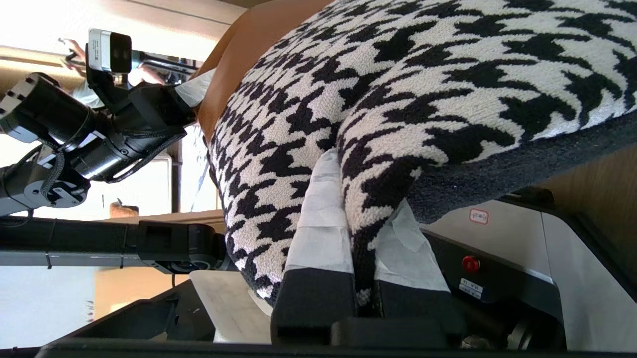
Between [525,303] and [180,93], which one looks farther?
[525,303]

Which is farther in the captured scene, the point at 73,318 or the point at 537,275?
the point at 73,318

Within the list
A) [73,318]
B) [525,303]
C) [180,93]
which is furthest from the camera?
[73,318]

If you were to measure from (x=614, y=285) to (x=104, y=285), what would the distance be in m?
1.55

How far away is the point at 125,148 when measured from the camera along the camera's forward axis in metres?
0.40

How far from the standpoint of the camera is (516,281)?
0.48 meters

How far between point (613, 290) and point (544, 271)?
0.239ft

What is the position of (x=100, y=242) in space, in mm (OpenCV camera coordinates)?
(-357, 102, 513)

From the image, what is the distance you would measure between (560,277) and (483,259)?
0.11 metres

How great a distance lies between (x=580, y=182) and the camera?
1.914 ft

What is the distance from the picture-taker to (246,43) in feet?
1.03

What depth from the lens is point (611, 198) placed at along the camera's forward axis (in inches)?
21.60

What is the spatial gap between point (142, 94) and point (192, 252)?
29.7 centimetres

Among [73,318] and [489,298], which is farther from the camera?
[73,318]

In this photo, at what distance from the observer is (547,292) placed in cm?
44.3

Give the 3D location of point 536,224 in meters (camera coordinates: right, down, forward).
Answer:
(0.304, 0.064, 0.446)

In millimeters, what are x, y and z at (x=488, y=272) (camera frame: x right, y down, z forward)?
(271, 150, 512)

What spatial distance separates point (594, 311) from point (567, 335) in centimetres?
5.1

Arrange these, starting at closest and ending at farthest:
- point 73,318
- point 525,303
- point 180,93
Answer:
1. point 180,93
2. point 525,303
3. point 73,318

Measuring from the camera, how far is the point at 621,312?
0.38 metres

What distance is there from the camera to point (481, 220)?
0.51m

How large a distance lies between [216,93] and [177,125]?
8.2 cm

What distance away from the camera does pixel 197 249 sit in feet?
1.82
